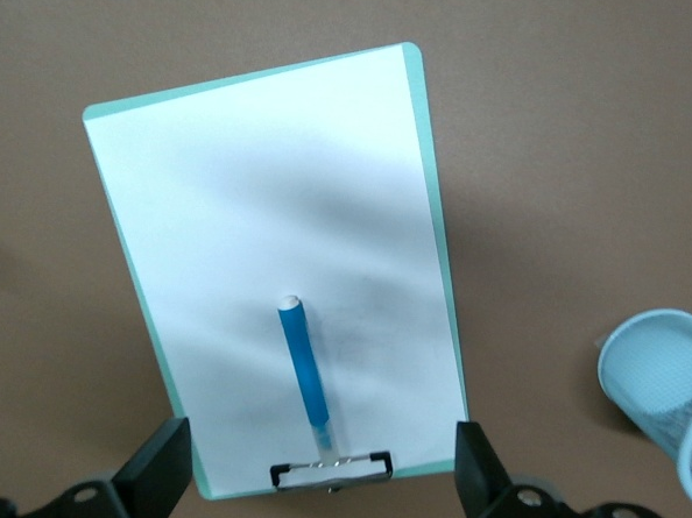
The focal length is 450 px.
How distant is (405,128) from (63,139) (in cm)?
22.7

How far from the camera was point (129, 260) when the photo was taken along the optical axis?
0.321 meters

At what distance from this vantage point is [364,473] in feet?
1.127

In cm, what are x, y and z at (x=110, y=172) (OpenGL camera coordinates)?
(-15.9, 5.8, -30.7)

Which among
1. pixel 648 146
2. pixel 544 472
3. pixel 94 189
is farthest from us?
pixel 544 472

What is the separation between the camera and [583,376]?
0.324 meters

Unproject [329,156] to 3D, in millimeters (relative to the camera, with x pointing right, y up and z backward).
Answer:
(-11, 67, -296)

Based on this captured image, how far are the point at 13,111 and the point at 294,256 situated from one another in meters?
0.207

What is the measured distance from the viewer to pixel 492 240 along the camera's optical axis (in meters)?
0.304

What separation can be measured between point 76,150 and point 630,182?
368 millimetres

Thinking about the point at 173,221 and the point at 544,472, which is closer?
the point at 173,221

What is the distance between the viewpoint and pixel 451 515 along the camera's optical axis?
1.175ft

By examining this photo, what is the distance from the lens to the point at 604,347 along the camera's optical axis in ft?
1.027

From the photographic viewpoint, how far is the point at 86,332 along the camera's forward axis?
337 millimetres

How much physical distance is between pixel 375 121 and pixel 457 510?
0.308 m

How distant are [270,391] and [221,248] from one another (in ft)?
0.374

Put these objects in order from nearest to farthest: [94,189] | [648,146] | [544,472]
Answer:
[648,146] < [94,189] < [544,472]

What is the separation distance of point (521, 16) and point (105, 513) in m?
0.311

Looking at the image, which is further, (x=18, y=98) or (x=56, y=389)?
(x=56, y=389)

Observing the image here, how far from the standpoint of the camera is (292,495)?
0.362 meters

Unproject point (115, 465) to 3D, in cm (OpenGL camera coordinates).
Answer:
(-18.7, -16.8, -36.4)

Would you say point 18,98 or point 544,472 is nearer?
point 18,98

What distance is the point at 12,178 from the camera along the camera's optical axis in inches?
12.31
